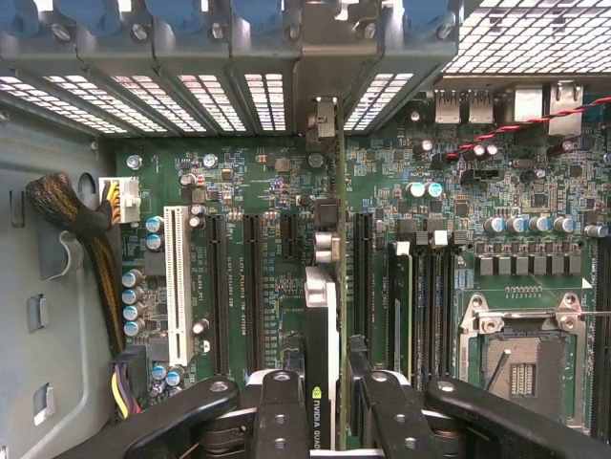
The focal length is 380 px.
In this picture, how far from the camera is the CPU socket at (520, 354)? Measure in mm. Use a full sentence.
The photo places the CPU socket at (520, 354) at a depth of 219 millimetres.
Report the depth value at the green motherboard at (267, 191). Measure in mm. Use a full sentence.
The distance between the camera and the green motherboard at (267, 191) comes out to 211 millimetres.
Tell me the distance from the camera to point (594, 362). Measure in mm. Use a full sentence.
From the look of it, point (594, 362) is 223 millimetres from the camera.
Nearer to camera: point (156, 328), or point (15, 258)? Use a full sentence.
In the depth comparison of point (156, 328) and point (15, 258), the closer one is point (15, 258).
